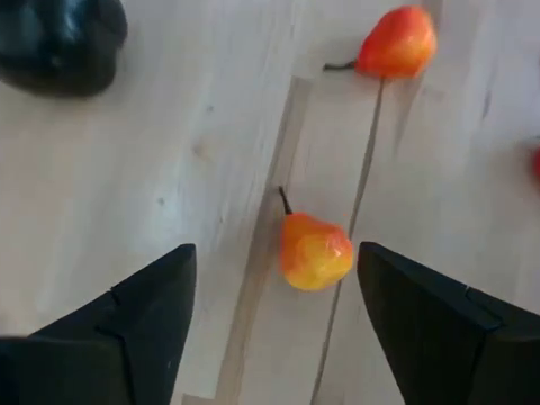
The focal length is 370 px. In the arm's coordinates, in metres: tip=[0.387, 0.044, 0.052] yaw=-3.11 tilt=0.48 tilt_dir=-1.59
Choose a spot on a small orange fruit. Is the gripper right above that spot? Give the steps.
Small orange fruit: pixel (315, 250)
Going straight down, the gripper lands at: (270, 256)
Offset right in the image ≈ 0.016 m
Offset up in the image ≈ 0.003 m
Image right, in the arm's axes = (cos(yaw), sin(yaw)) = (cos(-3.11), sin(-3.11)) = (-1.000, -0.032)
Image up, in the arm's axes = (-sin(yaw), cos(yaw)) = (0.032, -1.000)
Move = offset right × image right + offset up × image up = 0.016 × (-1.000, -0.032) + 0.003 × (0.032, -1.000) = (-0.016, -0.004) m
New position = tip + move = (0.387, 0.044) + (-0.016, -0.004) = (0.371, 0.040) m
Distance to move = √((-0.016)² + (-0.004)²) = 0.016 m
Lined up (within 0.02 m)? 0.016 < 0.02, so yes
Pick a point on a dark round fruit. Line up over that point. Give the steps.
Dark round fruit: pixel (45, 41)
Going straight down, the gripper lands at: (270, 256)
Offset right in the image ≈ -0.086 m
Offset up in the image ≈ 0.079 m
Image right, in the arm's axes = (cos(yaw), sin(yaw)) = (cos(-3.11), sin(-3.11)) = (-1.000, -0.032)
Image up, in the arm's axes = (-sin(yaw), cos(yaw)) = (0.032, -1.000)
Move = offset right × image right + offset up × image up = -0.086 × (-1.000, -0.032) + 0.079 × (0.032, -1.000) = (0.089, -0.076) m
New position = tip + move = (0.387, 0.044) + (0.089, -0.076) = (0.476, -0.032) m
Distance to move = √(0.089² + (-0.076)²) = 0.117 m
Already lined up (within 0.02 m)? 0.117 ≥ 0.02, so no
